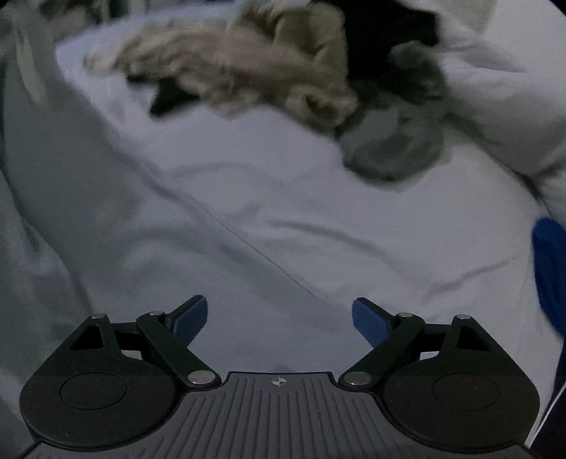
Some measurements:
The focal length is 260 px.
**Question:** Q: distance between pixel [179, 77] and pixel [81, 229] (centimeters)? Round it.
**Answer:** 28

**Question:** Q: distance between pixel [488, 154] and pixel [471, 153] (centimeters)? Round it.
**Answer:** 9

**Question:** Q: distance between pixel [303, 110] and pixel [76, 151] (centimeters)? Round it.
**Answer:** 33

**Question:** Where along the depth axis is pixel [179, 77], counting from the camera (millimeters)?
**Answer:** 349

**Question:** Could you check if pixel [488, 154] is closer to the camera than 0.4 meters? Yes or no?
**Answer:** no

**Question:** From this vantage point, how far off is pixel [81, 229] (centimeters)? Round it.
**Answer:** 23

